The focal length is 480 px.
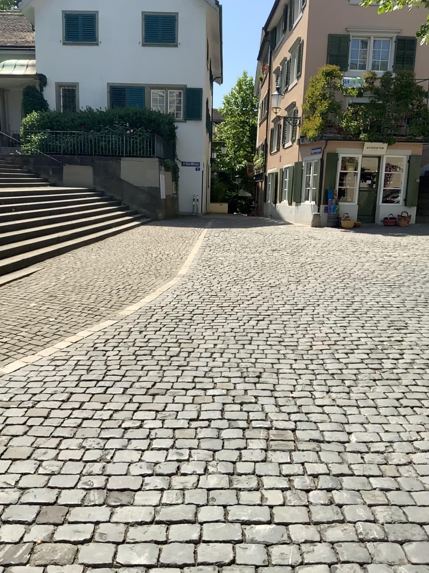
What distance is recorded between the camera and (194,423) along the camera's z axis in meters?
3.20

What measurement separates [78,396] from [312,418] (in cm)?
171

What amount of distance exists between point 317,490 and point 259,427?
0.70 meters

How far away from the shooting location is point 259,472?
2.66 metres

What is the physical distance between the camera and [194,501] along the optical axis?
7.95 feet

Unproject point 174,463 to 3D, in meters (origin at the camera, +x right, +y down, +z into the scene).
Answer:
(-0.24, 1.03, 2.76)

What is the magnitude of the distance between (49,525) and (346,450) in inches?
67.4

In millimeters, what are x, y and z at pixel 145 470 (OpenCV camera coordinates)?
(-395, 1042, 2686)

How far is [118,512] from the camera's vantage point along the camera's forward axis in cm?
234

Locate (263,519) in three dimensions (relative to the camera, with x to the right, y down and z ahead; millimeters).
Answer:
(232, 1124, 2289)

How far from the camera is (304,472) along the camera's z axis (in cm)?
267

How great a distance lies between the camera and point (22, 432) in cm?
310

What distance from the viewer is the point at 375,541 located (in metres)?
2.15

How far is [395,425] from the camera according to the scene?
318 cm

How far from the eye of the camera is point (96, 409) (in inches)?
132
